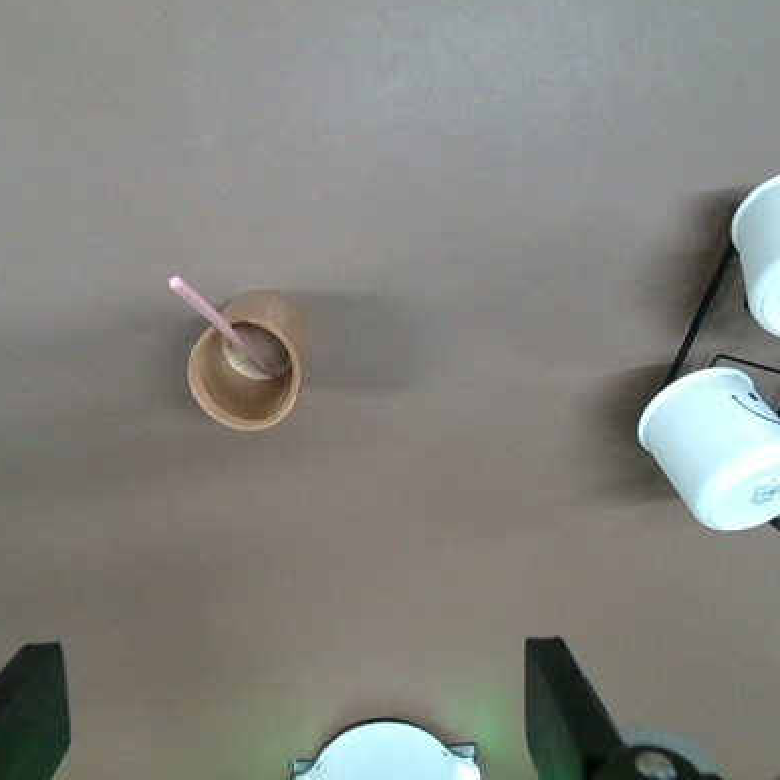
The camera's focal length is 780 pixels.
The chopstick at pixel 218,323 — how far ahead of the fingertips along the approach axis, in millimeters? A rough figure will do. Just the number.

369

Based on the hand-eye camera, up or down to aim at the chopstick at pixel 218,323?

up

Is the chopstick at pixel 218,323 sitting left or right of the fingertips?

left

